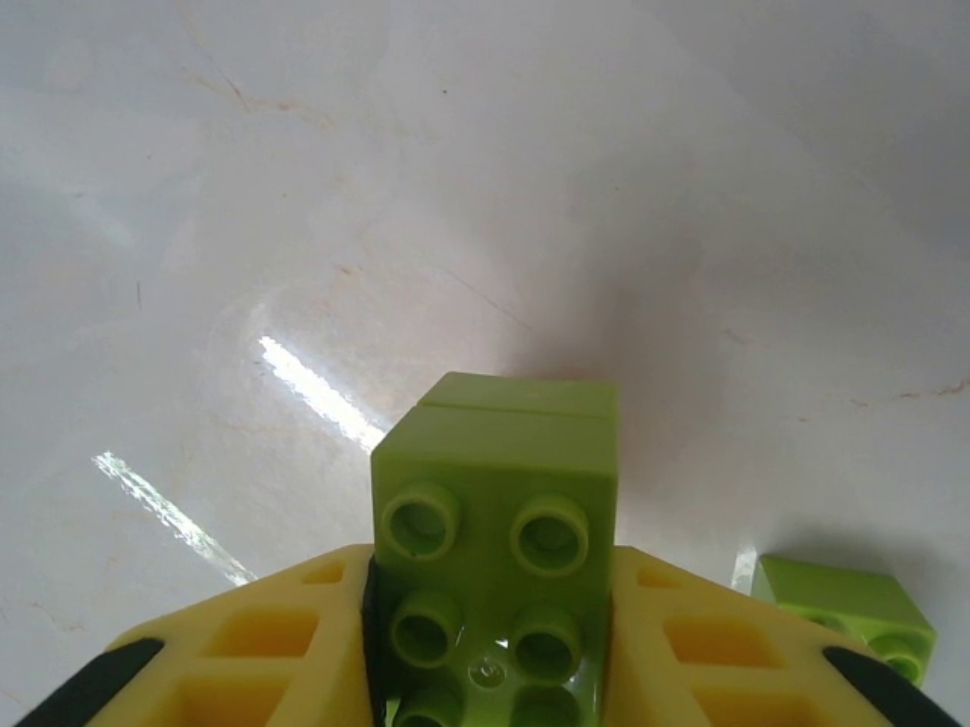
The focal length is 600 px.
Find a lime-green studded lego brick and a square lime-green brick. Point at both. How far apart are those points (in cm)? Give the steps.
Lime-green studded lego brick: at (496, 500), depth ≈ 7.6 cm
Square lime-green brick: at (864, 605), depth ≈ 13.2 cm
Offset across the image ≈ 9.1 cm
Depth offset = 13.2 - 7.6 = 5.6 cm
Straight-line distance = sqrt(offset across the image^2 + depth offset^2) = sqrt(9.1^2 + 5.6^2) = 10.7 cm
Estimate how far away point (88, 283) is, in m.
0.17
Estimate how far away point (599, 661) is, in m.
0.07
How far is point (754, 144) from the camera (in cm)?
12.5
